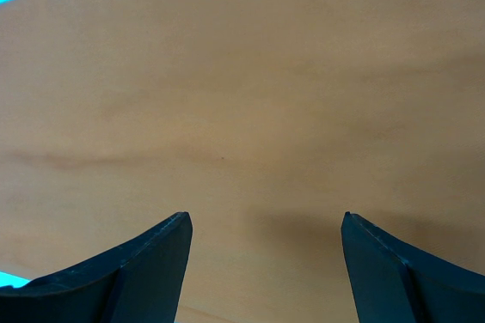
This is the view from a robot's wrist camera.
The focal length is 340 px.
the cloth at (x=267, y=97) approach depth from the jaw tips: 90mm
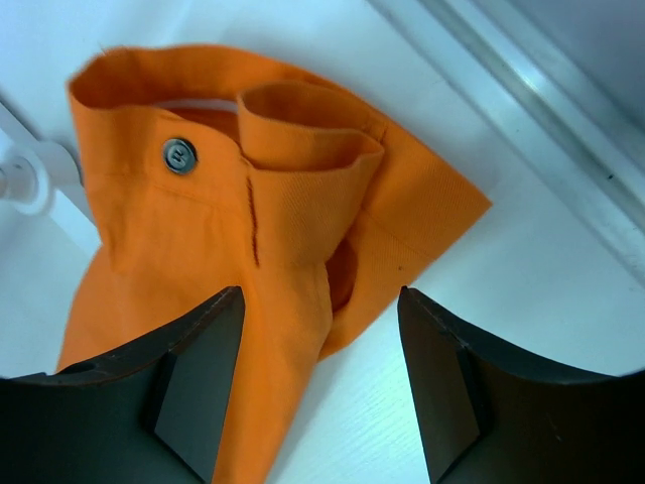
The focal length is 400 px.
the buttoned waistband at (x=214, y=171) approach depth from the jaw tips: 90mm
